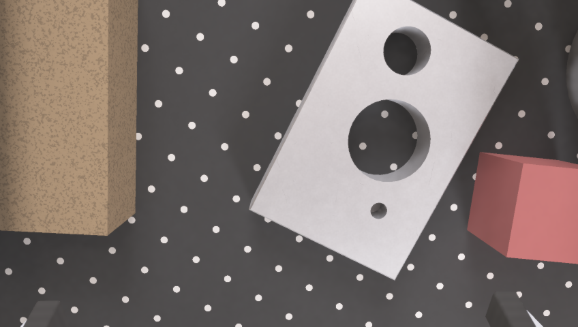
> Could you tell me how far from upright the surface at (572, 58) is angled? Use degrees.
Around 13 degrees.
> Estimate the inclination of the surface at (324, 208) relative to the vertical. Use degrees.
Around 90 degrees.
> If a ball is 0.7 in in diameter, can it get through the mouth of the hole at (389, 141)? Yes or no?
Yes.
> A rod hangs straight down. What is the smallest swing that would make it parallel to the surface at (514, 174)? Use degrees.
Around 0 degrees.
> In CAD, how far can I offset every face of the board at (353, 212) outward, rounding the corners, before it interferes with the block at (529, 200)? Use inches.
Around 0.5 in.
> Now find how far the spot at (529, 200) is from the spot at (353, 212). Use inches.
Around 2.4 in.
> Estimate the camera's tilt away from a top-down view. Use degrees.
Around 8 degrees.
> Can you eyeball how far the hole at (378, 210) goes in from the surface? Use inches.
Around 0.4 in.
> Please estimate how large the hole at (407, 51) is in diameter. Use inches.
Around 0.7 in.
